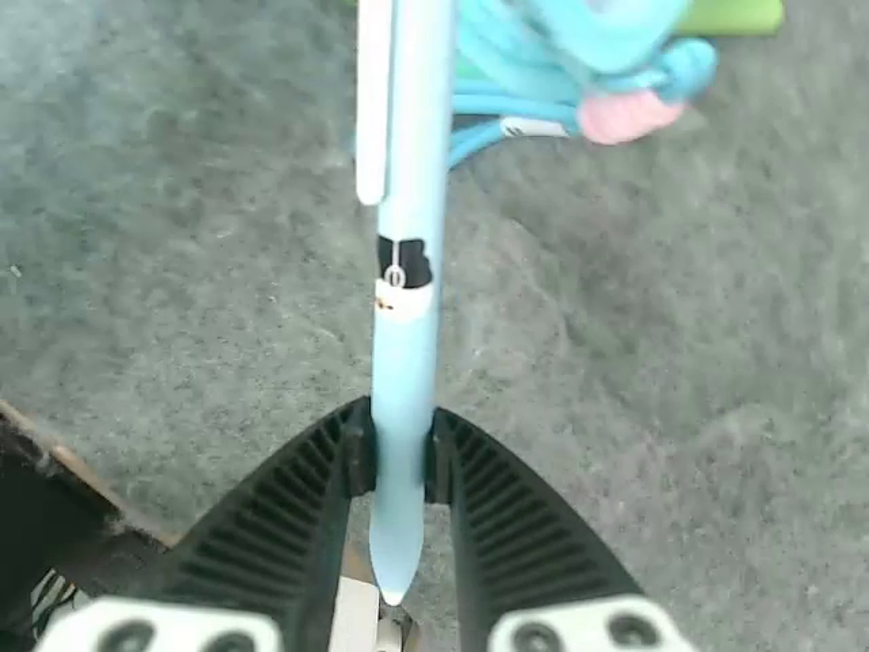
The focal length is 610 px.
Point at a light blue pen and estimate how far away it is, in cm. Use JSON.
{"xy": [424, 23], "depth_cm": 9.6}
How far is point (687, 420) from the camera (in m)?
0.26
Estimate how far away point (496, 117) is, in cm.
22.5
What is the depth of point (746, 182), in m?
0.24
